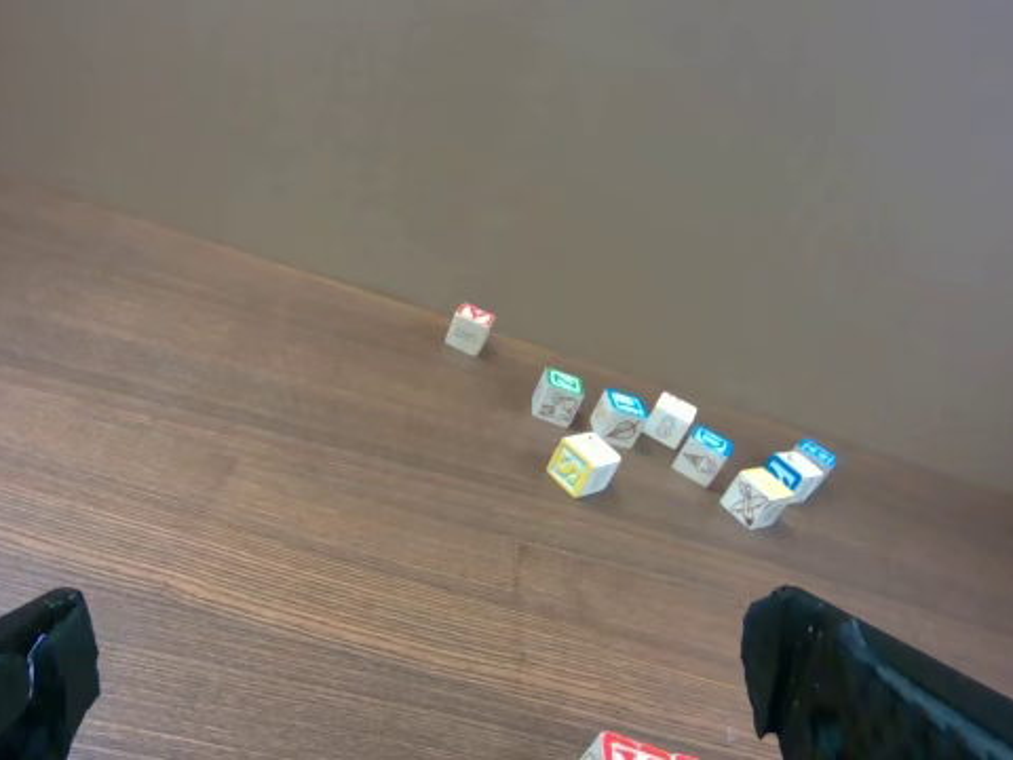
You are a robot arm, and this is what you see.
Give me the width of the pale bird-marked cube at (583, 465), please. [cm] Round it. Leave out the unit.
4
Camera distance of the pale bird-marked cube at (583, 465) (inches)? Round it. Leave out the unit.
17
